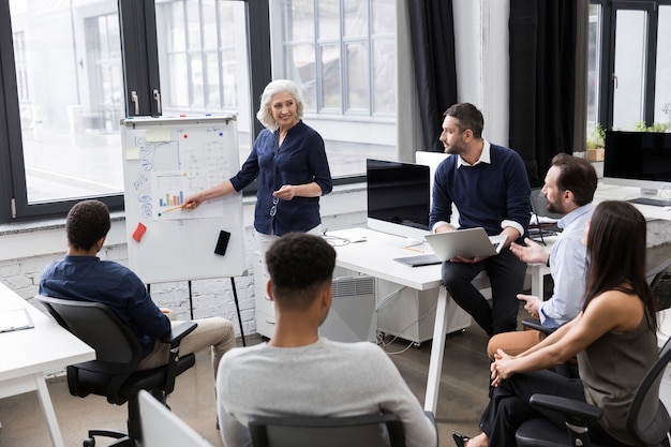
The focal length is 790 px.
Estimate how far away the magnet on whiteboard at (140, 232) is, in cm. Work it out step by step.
Edge pixels: (143, 224), (134, 240)
Physical span ≈ 9.4 cm
Span in the image = √((143 - 134)² + (240 - 224)²) = 18 px
Distance from the camera = focal length · physical span / span in the image = 790 · 9.4 / 18 = 412.6 cm
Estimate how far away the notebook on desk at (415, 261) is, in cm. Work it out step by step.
Edge pixels: (397, 262), (437, 257)
Physical span ≈ 19.3 cm
Span in the image = √((437 - 397)² + (262 - 257)²) = 40 px
Distance from the camera = focal length · physical span / span in the image = 790 · 19.3 / 40 = 381.2 cm
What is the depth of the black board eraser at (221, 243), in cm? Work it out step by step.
Edge pixels: (226, 230), (218, 255)
Physical span ≈ 13.4 cm
Span in the image = √((226 - 218)² + (255 - 230)²) = 26 px
Distance from the camera = focal length · physical span / span in the image = 790 · 13.4 / 26 = 407.2 cm
